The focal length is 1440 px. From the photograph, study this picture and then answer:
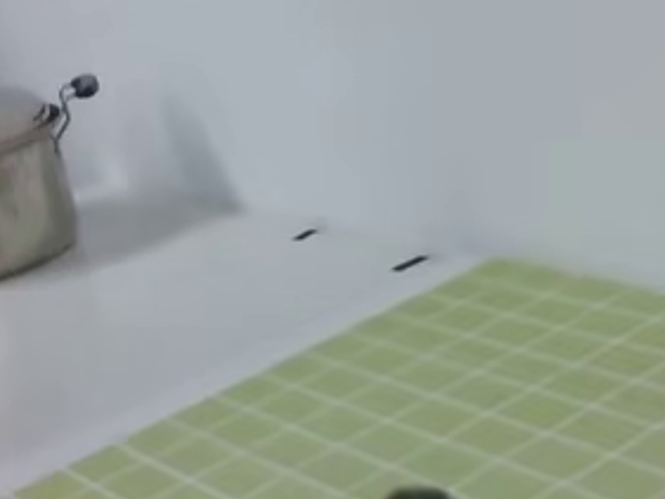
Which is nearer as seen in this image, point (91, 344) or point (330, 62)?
point (91, 344)

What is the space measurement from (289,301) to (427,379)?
23.9 centimetres

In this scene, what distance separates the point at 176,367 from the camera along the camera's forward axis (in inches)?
40.82

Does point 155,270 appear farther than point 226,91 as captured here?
No

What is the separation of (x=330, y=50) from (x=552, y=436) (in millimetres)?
509

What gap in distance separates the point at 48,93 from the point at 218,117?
37.5 centimetres

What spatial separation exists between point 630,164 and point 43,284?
1.817 feet

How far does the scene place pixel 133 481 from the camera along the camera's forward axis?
84.3 centimetres

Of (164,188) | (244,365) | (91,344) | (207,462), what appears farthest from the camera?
(164,188)

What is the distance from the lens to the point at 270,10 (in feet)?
4.199

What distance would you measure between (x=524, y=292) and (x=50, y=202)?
1.740ft

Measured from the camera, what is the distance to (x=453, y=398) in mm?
889

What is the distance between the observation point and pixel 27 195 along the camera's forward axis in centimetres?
134.7

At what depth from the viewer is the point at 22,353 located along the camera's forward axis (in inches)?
44.23

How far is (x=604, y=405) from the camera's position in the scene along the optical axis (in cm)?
85.0

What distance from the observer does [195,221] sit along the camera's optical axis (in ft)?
4.595

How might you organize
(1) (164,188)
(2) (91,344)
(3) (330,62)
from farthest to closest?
(1) (164,188) → (3) (330,62) → (2) (91,344)

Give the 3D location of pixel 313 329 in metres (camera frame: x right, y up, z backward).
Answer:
(-0.014, -0.059, -1.059)

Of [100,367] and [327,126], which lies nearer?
[100,367]

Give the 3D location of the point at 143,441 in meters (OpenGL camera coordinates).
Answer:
(-0.119, -0.121, -0.898)

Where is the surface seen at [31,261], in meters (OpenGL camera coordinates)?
(-0.285, -0.011, -1.353)

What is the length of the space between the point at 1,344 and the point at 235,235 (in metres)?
0.269

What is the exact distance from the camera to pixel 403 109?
1172 mm
